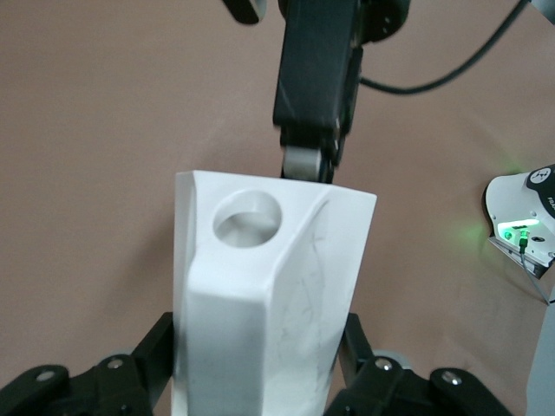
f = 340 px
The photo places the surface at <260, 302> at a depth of thirteen centimetres.
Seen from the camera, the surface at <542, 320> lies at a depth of seventy-three centimetres.
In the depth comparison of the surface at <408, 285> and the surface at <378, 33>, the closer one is the surface at <378, 33>.
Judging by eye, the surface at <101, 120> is fifty-two centimetres from the camera.
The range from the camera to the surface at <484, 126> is eighty centimetres.
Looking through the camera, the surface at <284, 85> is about eighteen centimetres away.
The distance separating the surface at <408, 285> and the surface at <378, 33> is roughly fifty-three centimetres.
